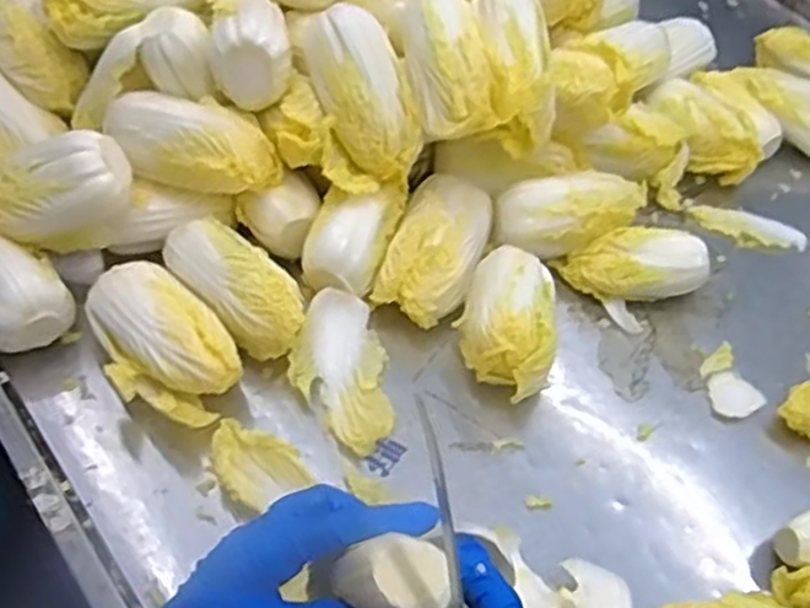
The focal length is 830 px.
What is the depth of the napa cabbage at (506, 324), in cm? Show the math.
Endpoints: (512, 246), (513, 403)
True size ~ 13.5 cm
Size in pixels = sqrt((513 - 512)**2 + (403 - 246)**2) = 157 px
Distance = focal length * true size / size in pixels = 830 * 13.5 / 157 = 71.4 cm
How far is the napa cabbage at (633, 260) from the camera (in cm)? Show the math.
Endpoints: (555, 264), (710, 263)
True size ~ 14.5 cm
Size in pixels = sqrt((710 - 555)**2 + (264 - 263)**2) = 155 px
Distance = focal length * true size / size in pixels = 830 * 14.5 / 155 = 77.6 cm
